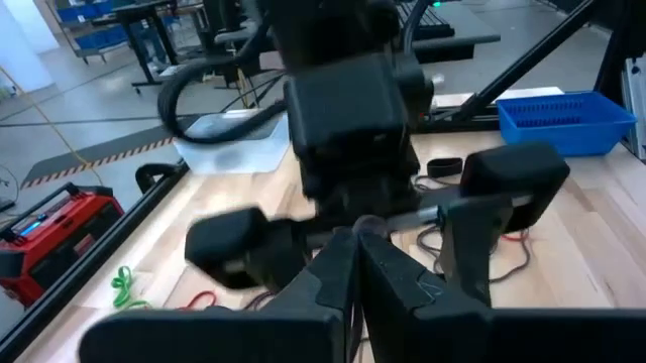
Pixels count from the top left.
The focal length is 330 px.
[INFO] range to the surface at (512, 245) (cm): 36.3
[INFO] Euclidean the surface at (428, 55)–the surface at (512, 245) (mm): 656
